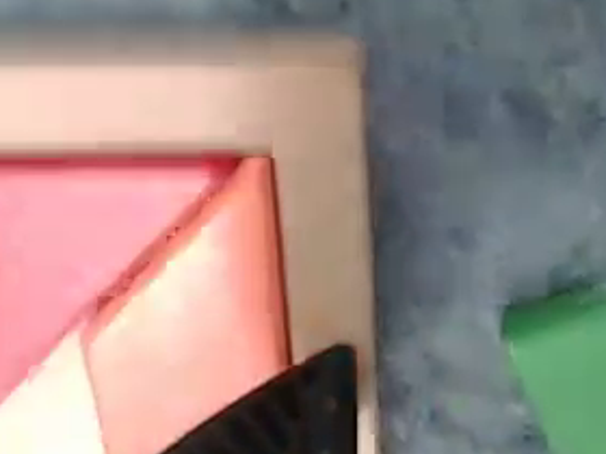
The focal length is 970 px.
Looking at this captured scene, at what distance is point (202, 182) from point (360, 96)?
21 mm

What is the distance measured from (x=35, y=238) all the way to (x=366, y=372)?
4.3cm

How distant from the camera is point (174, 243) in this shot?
12.0cm

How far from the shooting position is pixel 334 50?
0.108m

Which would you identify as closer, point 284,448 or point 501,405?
point 284,448

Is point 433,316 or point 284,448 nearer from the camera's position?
point 284,448

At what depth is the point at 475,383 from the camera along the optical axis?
0.134 m

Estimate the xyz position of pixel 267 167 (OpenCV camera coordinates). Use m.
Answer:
(-0.004, -0.007, 0.113)

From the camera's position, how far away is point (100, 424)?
0.134m

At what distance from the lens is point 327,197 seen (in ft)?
0.371

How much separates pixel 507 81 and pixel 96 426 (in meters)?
0.077

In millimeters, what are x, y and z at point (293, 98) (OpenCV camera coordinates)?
(-1, -14, 108)

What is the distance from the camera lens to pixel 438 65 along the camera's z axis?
0.113 m

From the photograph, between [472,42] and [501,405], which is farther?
[501,405]

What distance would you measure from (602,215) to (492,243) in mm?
14

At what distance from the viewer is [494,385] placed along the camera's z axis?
13.4 cm

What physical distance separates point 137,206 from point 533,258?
0.049 m

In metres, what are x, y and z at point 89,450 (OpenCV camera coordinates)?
(-0.030, 0.032, 0.147)

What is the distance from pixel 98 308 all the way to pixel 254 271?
21 mm

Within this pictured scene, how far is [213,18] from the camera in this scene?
11.4 cm

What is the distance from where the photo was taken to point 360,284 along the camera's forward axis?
11.8 cm
